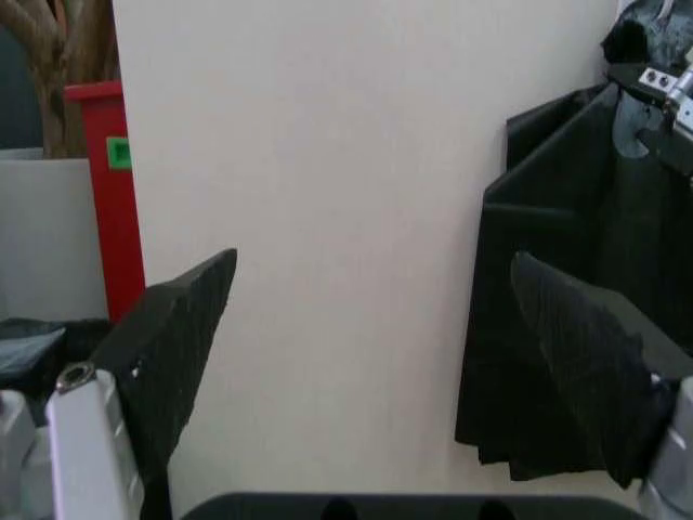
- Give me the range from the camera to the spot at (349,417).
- 49.5cm
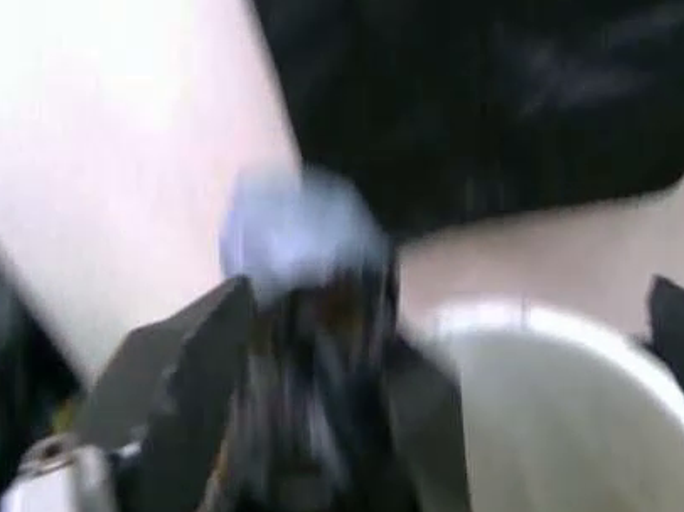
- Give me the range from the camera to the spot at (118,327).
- 69.4cm
